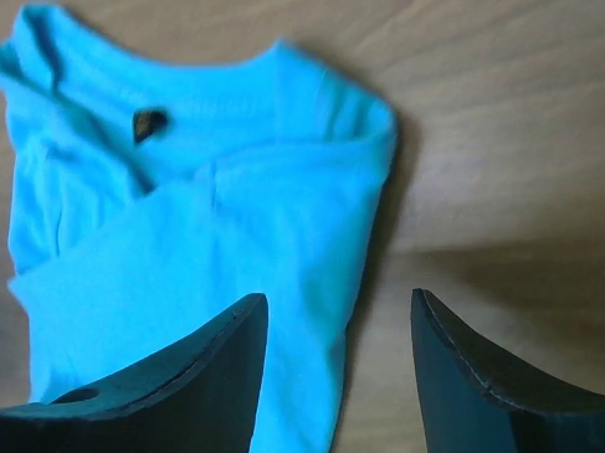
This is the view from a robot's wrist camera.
Splitting the image down the middle, would the left piece hold more or less of the small dark label at (x=147, y=121) than the right piece?
More
The cloth at (x=136, y=241) should sit in the middle of the final image. Adding canvas is not allowed, only trimming: which side, left or right?
Right
